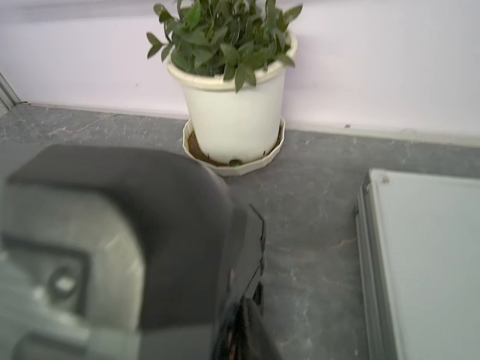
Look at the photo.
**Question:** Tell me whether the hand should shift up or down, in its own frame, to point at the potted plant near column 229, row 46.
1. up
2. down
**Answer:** 1

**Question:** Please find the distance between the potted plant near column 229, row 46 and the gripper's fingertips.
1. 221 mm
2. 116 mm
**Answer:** 1

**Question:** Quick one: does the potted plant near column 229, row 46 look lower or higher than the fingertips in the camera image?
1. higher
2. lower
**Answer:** 1

